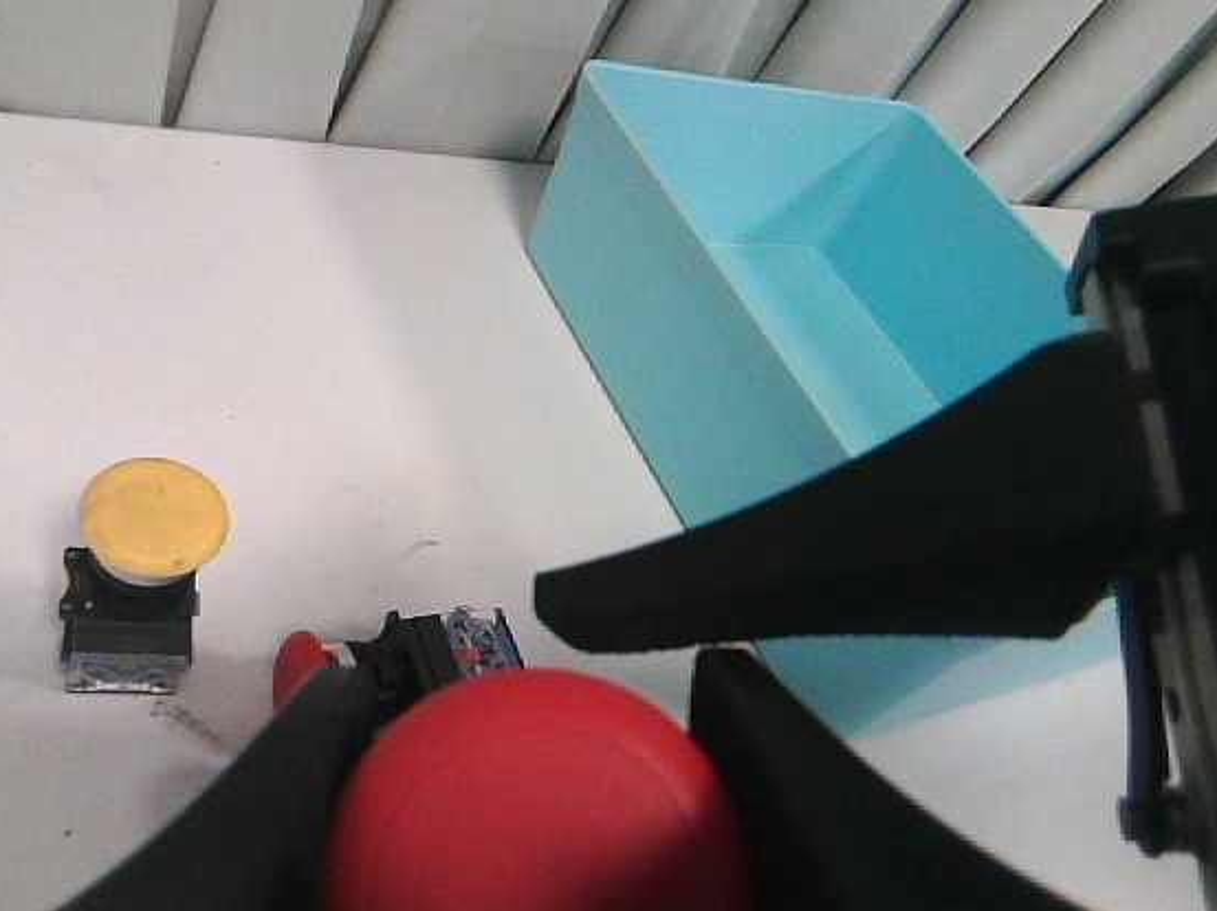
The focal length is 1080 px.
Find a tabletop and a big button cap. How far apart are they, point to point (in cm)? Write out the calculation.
Tabletop: pixel (115, 287), depth ≈ 41.9 cm
Big button cap: pixel (535, 872), depth ≈ 9.2 cm
Offset in the image plane ≈ 20.0 cm
Depth offset = 41.9 − 9.2 = 32.7 cm
Distance = √(offset in the image plane² + depth offset²) = √(20.0² + 32.7²) = 38.3 cm
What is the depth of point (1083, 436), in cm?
11.8
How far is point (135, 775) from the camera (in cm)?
31.0
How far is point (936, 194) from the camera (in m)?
0.573
